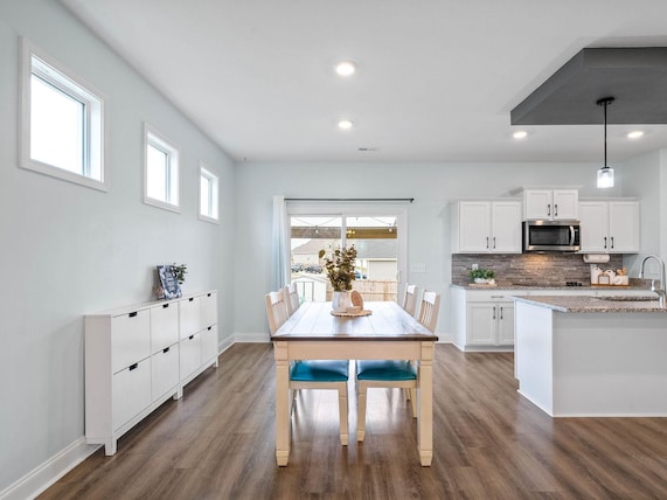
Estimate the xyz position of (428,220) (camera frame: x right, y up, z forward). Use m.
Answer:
(1.39, 0.43, 5.88)

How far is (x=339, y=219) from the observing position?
6012mm

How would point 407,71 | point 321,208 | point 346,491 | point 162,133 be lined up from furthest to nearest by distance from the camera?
point 321,208, point 162,133, point 407,71, point 346,491

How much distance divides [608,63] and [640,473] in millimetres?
2562

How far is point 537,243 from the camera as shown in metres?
5.40

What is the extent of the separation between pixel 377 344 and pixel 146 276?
6.78 feet

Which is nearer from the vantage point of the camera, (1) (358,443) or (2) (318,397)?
(1) (358,443)

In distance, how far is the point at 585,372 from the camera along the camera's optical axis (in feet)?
10.1

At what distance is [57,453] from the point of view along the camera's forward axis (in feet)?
7.56

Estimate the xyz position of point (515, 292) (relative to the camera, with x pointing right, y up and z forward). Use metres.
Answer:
(2.37, -0.55, 5.20)

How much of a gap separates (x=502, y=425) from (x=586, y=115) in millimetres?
2779

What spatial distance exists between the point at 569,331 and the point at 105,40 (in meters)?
3.91

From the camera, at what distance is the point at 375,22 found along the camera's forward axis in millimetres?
2424

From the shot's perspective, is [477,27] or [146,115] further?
[146,115]

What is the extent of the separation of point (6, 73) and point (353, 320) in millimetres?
2389

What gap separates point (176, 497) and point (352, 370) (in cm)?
229

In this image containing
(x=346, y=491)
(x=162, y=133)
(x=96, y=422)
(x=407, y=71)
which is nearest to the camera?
(x=346, y=491)

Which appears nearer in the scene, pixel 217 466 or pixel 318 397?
pixel 217 466

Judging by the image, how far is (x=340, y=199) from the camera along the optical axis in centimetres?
587

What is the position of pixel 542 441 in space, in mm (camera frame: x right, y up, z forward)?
(1402, -1279, 2673)

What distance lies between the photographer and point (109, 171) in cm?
285

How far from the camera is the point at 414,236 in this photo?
19.3 feet

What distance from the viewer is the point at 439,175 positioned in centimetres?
589
